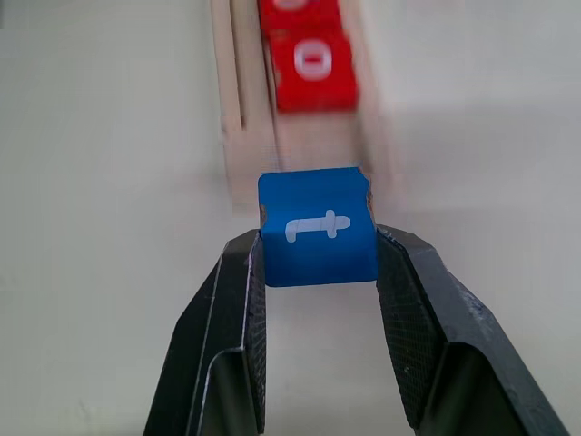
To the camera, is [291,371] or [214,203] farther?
[214,203]

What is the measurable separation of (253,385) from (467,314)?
39mm

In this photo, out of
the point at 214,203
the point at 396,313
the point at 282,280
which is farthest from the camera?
the point at 214,203

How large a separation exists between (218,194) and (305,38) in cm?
6.8

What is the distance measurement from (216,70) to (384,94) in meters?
0.067

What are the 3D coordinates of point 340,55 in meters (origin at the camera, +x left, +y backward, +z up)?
(-0.021, -0.134, 0.061)

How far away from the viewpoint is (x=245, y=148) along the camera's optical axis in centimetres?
13.4

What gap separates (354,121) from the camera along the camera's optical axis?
136 millimetres

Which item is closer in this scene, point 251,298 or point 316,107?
point 251,298

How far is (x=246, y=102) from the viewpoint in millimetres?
138

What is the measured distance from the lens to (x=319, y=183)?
10.3 cm

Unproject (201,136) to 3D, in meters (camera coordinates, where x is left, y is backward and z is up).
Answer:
(0.032, -0.136, 0.031)

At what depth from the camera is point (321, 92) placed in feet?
0.427

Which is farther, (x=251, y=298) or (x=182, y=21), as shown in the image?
(x=182, y=21)

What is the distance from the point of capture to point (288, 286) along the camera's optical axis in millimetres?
99

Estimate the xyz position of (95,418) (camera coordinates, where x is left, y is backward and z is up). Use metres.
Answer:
(0.059, -0.111, -0.063)

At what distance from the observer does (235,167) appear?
132 mm

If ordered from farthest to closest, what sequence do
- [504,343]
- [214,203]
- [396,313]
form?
1. [214,203]
2. [396,313]
3. [504,343]

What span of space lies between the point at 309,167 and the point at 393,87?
4.8 cm

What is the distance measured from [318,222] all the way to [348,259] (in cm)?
1.3

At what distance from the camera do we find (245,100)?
5.45 inches

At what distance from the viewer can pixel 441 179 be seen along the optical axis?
0.428 ft

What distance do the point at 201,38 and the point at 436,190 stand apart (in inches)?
4.41
